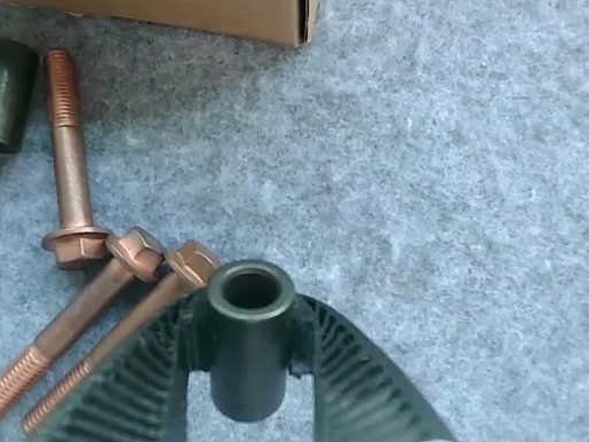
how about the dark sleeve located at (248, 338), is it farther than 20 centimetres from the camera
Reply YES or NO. NO
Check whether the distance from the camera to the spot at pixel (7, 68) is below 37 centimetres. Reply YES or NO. YES
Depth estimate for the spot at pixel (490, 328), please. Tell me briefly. Around 16.0 centimetres.
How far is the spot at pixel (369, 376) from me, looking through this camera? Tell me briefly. Maybe 9.6 centimetres.
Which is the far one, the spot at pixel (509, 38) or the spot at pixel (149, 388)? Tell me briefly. The spot at pixel (509, 38) is more distant.
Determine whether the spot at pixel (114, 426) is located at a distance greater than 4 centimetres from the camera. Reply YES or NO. YES
